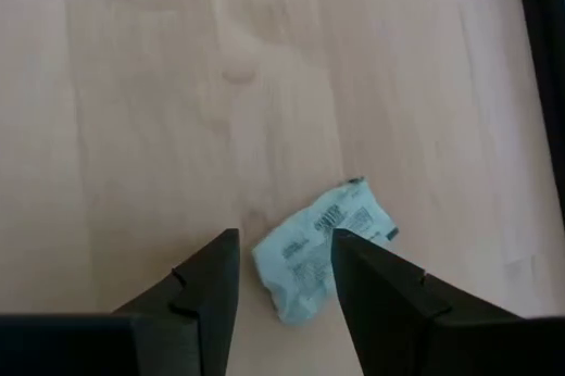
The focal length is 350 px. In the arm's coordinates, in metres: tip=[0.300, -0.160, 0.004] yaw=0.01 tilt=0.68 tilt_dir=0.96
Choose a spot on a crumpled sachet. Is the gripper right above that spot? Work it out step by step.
Crumpled sachet: pixel (319, 251)
Spot straight below the gripper: (262, 241)
Gap right in the picture ≈ 0.023 m
Gap up in the picture ≈ -0.004 m
Picture right, in the arm's axes = (cos(yaw), sin(yaw)) = (cos(0.01), sin(0.01)) = (1.000, 0.010)
Picture up, in the arm's axes = (-sin(yaw), cos(yaw)) = (-0.010, 1.000)
Move = gap right × picture right + gap up × picture up = 0.023 × (1.000, 0.010) + (-0.004) × (-0.010, 1.000) = (0.023, -0.004) m
New position = tip + move = (0.300, -0.160) + (0.023, -0.004) = (0.323, -0.164) m
Distance to move = √(0.023² + (-0.004)²) = 0.023 m
Lined up (within 0.02 m)? 0.023 ≥ 0.02, so no
